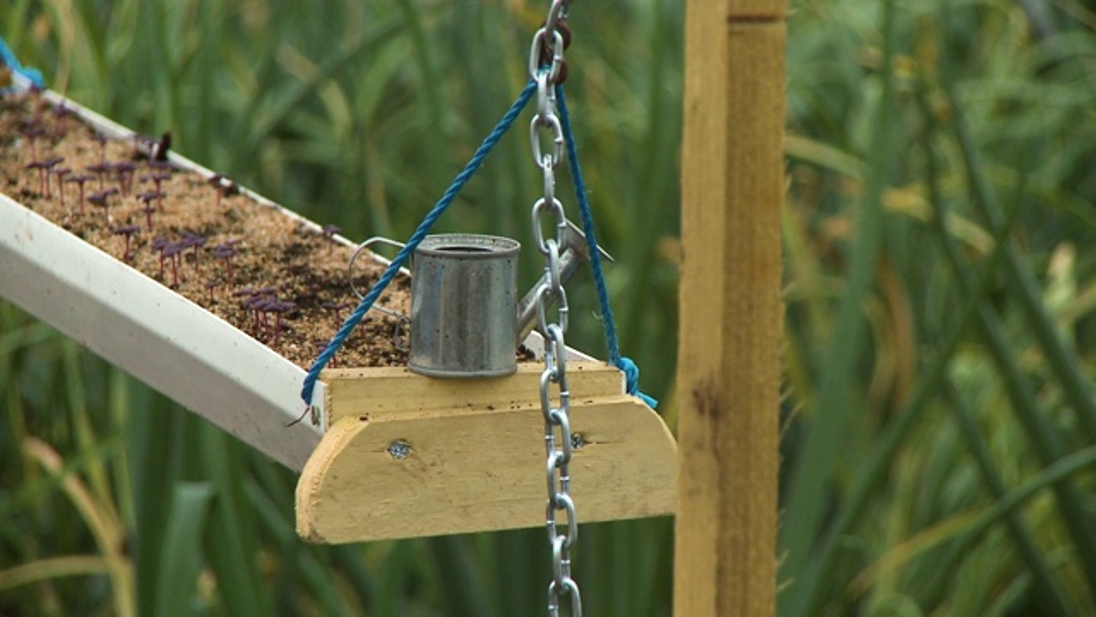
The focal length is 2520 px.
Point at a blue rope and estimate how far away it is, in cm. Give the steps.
Pixel: (415, 239)
Opposite edges: (302, 396), (535, 84)
Apparent size = √((535 - 302)² + (396 - 84)²) = 389 px
Actual size ≈ 14.2 cm
Distance from the camera = focal length · actual size / apparent size = 2520 · 14.2 / 389 = 92.0 cm
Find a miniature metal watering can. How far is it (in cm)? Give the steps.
Pixel: (475, 302)
Opposite edges: (408, 360), (569, 221)
Apparent size = √((569 - 408)² + (360 - 221)²) = 213 px
Actual size ≈ 7.9 cm
Distance from the camera = focal length · actual size / apparent size = 2520 · 7.9 / 213 = 93.5 cm
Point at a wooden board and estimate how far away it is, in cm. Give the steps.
Pixel: (478, 456)
Opposite edges: (303, 473), (673, 443)
Apparent size = √((673 - 303)² + (473 - 443)²) = 371 px
Actual size ≈ 13.8 cm
Distance from the camera = focal length · actual size / apparent size = 2520 · 13.8 / 371 = 93.7 cm
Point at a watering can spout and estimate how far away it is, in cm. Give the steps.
Pixel: (565, 273)
Opposite edges: (518, 343), (584, 235)
Apparent size = √((584 - 518)² + (343 - 235)²) = 127 px
Actual size ≈ 4.8 cm
Distance from the camera = focal length · actual size / apparent size = 2520 · 4.8 / 127 = 95.2 cm
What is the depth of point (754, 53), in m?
0.853
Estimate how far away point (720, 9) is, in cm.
84.5
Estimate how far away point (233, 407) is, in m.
0.991
